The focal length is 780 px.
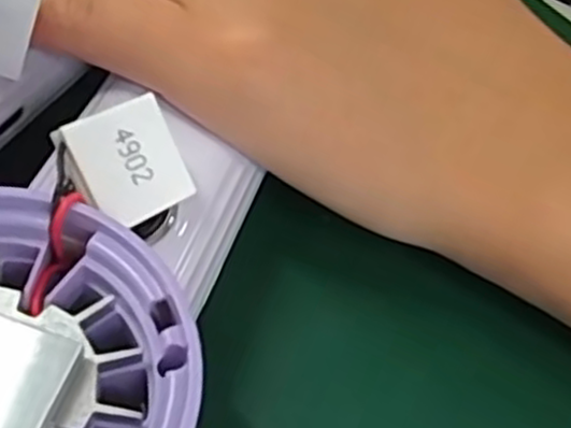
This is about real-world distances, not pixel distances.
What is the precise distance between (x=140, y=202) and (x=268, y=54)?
0.04 m

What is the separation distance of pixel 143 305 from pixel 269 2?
6.7 centimetres

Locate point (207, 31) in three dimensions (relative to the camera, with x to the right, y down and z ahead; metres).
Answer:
(-0.016, -0.036, 0.155)

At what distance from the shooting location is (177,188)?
14.3 cm

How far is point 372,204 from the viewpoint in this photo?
16.5 centimetres

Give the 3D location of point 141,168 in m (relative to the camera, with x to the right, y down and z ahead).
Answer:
(-0.026, -0.008, 0.139)

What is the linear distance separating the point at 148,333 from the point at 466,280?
10.2 centimetres

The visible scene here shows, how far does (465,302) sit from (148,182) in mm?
93

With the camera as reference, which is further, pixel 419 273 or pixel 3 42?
pixel 419 273

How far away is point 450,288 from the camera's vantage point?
0.20m

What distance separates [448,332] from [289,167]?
0.06 m

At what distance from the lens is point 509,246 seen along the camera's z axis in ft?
0.52

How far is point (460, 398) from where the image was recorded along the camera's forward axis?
18.5cm

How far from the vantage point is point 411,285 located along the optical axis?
19.8 cm

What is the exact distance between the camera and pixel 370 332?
0.19 meters

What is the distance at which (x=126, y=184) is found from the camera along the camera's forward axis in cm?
13.6

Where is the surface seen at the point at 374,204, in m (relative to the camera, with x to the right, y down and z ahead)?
(0.019, -0.002, 0.165)

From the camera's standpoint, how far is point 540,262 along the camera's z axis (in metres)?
0.16

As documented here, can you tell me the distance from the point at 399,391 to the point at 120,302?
8.7cm

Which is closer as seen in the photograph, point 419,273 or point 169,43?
point 169,43
